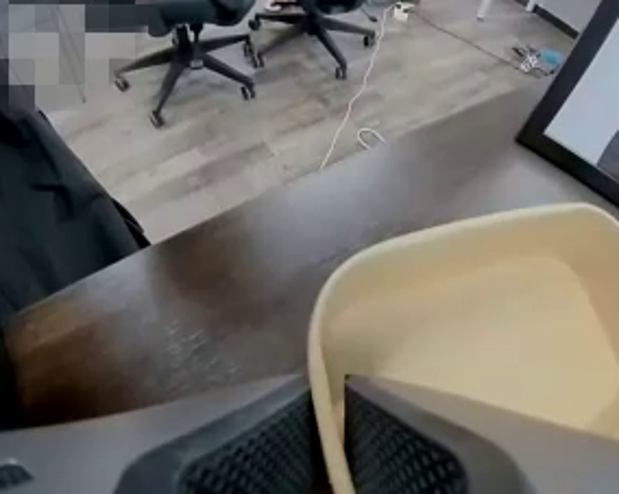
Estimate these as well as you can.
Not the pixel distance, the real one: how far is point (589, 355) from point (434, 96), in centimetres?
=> ~161.4 centimeters
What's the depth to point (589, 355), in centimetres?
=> ~13.3 centimeters
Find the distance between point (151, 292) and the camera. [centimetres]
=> ~14.5 centimeters
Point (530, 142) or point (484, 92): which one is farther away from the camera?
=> Point (484, 92)
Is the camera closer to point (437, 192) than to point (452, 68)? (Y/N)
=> Y
